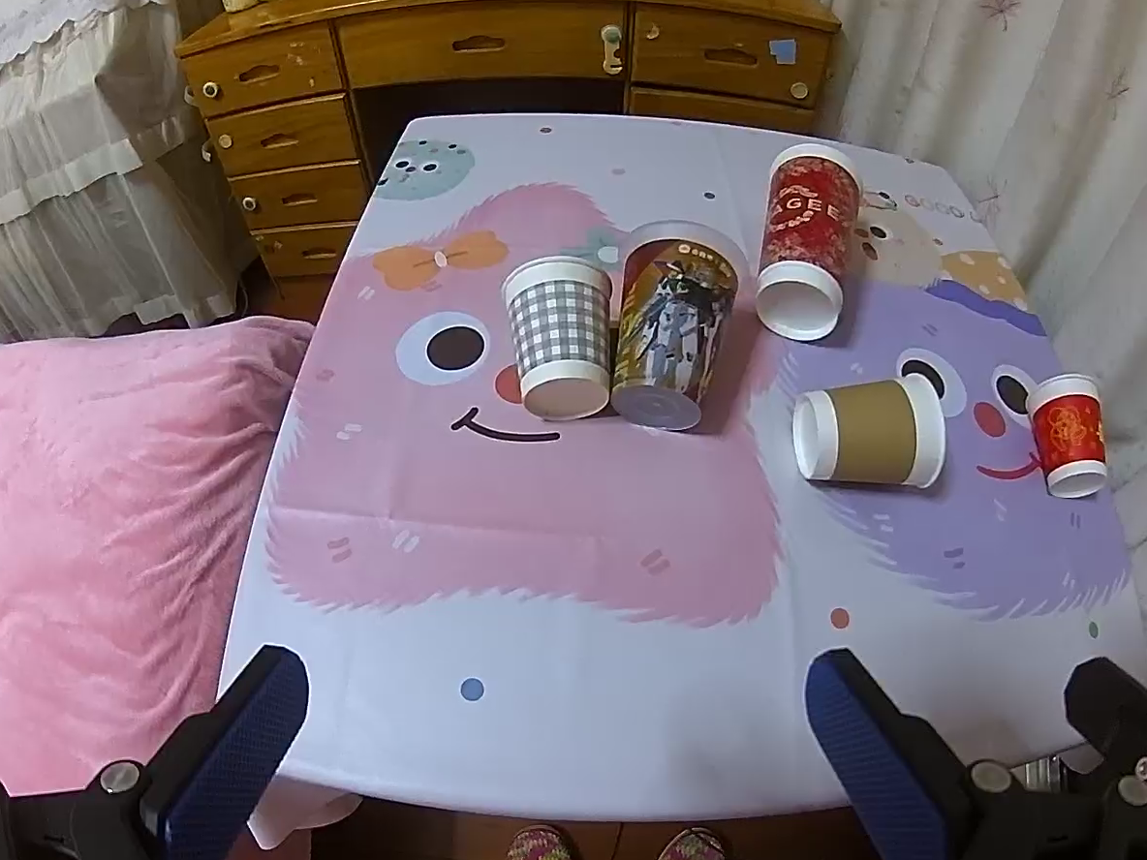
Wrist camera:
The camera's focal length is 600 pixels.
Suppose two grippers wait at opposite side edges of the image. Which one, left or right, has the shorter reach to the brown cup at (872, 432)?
right
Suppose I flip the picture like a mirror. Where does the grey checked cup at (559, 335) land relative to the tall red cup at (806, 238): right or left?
right
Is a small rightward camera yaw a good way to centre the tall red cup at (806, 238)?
yes
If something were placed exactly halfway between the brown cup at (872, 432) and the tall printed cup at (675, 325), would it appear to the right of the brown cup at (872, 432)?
no
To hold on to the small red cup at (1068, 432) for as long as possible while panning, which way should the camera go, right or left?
right
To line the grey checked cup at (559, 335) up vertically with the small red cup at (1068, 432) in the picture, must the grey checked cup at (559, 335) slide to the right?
yes
